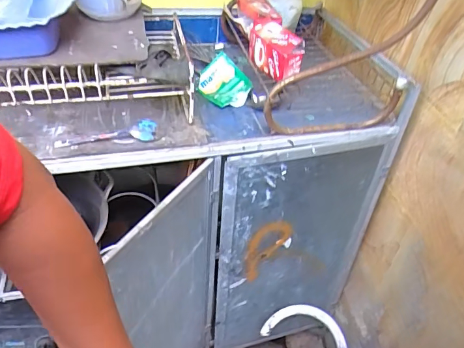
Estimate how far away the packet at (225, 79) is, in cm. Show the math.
Opposite edges: (204, 68), (245, 103)
True span ≈ 10.6 cm
Apparent span = sqrt((245 - 204)^2 + (103 - 68)^2) = 54 px
Focal length ≈ 410 px
Depth = focal length * true span / apparent span = 410 * 10.6 / 54 = 80.5 cm
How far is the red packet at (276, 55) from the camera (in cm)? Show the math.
Opposite edges: (276, 22), (276, 82)
True span ≈ 10.8 cm
Apparent span = 82 - 22 = 60 px
Depth = focal length * true span / apparent span = 410 * 10.8 / 60 = 73.8 cm
